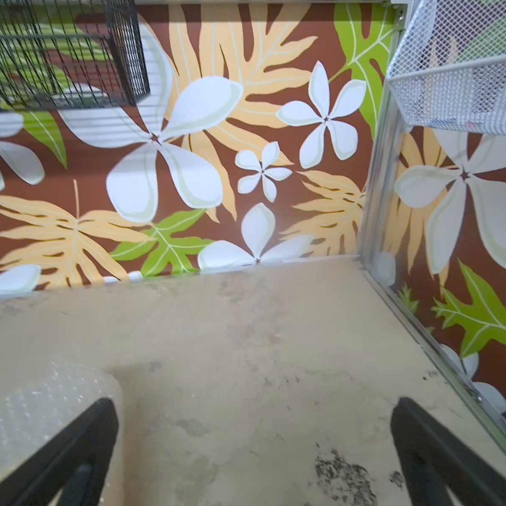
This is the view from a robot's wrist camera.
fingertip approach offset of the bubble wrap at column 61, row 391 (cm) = 10
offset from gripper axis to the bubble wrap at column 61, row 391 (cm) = 16 left / 11 down
